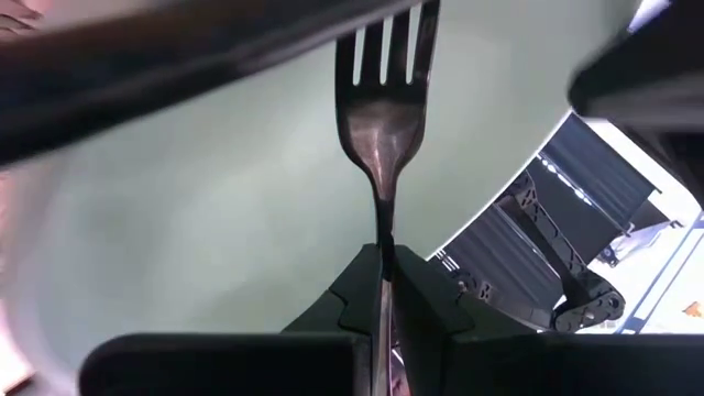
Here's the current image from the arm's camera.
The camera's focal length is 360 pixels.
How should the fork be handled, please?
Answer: Grip it firmly by the handle and keep the tines from hitting anything.
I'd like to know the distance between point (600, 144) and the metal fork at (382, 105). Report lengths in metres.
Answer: 2.90 m
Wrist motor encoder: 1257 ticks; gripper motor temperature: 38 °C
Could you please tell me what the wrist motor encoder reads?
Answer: The wrist motor encoder reads 1257 ticks.
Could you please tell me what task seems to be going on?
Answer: The gripper seems to be picking up or placing a piece of cutlery.
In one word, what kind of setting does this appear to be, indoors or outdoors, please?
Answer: Indoors
